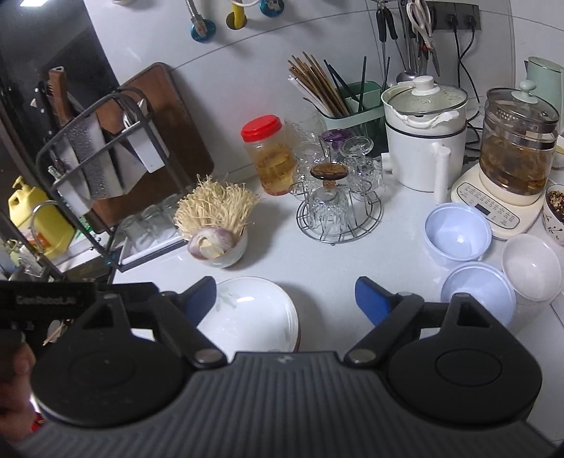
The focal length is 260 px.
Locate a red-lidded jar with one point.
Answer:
(269,155)

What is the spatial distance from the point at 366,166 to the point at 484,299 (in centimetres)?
29.6

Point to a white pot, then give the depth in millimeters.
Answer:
(423, 140), 394 millimeters

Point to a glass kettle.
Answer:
(514,148)

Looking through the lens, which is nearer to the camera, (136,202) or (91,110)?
(91,110)

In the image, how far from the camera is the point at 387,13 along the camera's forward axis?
16.20 inches

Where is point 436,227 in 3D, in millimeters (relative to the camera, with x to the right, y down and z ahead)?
(258, 18, 393)

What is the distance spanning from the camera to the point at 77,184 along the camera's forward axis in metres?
0.421

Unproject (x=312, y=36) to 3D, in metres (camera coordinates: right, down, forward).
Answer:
(0.061, -0.407, 0.485)

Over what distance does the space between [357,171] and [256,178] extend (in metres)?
0.330

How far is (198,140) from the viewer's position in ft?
1.775

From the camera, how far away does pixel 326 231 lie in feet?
1.538

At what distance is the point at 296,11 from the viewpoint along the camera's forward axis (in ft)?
1.452

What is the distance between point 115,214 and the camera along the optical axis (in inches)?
22.80

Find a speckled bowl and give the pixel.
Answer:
[551, 217]

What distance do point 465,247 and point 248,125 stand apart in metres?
0.494

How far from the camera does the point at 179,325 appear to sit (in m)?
0.069

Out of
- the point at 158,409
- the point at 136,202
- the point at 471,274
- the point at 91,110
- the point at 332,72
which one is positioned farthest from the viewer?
the point at 136,202

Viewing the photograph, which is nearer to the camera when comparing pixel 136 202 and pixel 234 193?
pixel 234 193

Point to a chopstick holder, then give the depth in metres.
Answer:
(352,102), 0.527 metres

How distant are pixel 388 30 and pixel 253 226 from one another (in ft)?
1.809

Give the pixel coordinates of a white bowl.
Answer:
(532, 267)

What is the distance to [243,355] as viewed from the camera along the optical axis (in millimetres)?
55
